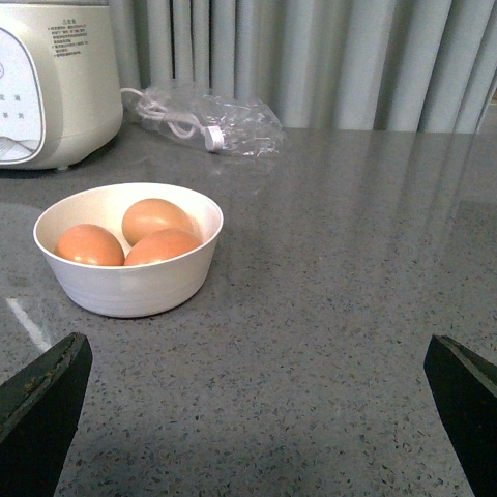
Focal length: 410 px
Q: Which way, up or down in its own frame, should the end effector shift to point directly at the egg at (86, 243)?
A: The gripper should go down.
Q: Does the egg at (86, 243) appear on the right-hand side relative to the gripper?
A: nope
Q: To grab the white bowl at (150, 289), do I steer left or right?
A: Left, judging by the image.
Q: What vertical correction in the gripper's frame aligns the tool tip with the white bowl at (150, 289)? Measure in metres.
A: Go 0.064 metres down.
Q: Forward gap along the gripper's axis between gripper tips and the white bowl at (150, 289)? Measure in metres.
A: 0.116 metres from the fingertips.
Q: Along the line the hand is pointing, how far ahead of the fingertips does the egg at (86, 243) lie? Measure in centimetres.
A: Around 14.2 centimetres forward.
